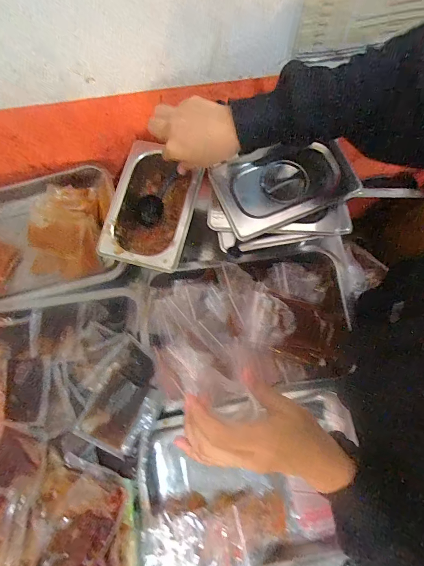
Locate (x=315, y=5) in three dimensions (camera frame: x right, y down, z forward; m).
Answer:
(0.107, -0.287, 0.326)

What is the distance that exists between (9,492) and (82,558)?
0.115m

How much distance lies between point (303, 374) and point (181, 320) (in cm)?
18.5

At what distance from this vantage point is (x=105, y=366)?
40.9 centimetres

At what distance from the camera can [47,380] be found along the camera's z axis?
0.413 metres

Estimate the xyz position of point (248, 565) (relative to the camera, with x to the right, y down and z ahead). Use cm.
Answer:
(4.3, 33.4, 37.3)

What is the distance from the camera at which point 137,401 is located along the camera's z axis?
403mm

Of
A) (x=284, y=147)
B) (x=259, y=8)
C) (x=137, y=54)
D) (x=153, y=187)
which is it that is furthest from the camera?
(x=153, y=187)

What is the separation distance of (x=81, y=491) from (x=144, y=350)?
17.4 cm

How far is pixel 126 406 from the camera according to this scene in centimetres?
39.9

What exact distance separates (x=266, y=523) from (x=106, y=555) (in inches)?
7.83

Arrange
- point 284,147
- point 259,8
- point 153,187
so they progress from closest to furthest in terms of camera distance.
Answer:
point 259,8 → point 284,147 → point 153,187

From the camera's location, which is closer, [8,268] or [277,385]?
[277,385]

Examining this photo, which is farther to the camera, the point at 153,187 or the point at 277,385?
the point at 153,187

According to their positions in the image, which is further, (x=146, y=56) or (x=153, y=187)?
(x=153, y=187)

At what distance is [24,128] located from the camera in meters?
0.442

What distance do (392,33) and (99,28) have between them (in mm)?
325

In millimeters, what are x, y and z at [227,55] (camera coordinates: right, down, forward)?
(18, -267, 372)

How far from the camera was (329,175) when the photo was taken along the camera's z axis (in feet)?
1.358

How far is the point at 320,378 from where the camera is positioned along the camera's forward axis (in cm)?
43.8

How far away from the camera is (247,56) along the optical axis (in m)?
0.372

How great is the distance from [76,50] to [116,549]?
56.7 centimetres

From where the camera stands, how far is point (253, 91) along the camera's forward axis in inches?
16.24
